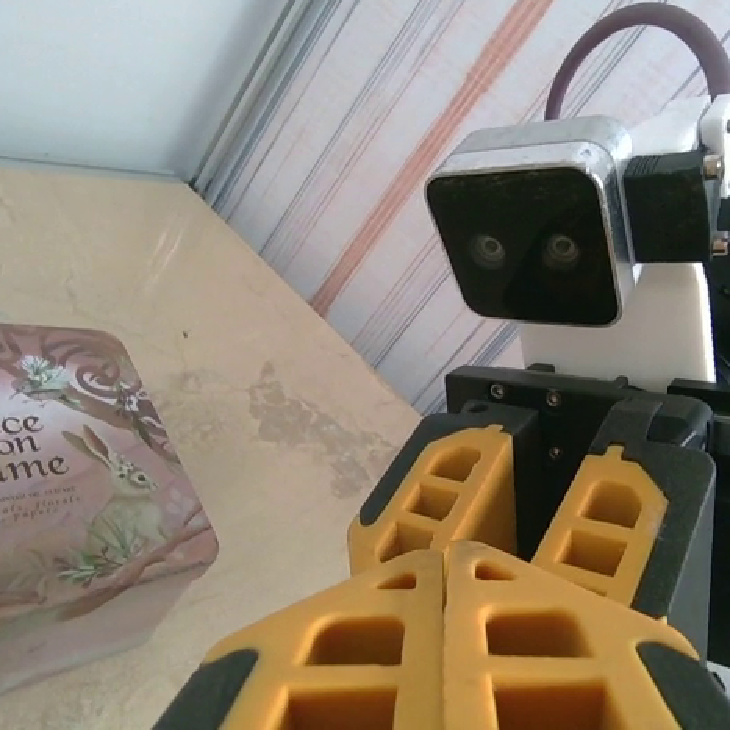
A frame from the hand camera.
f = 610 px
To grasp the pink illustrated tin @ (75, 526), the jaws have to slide left.
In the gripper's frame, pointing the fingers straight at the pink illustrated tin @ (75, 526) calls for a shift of 17.4cm to the left and 13.0cm down.
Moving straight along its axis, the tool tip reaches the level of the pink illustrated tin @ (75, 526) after 15.2cm.
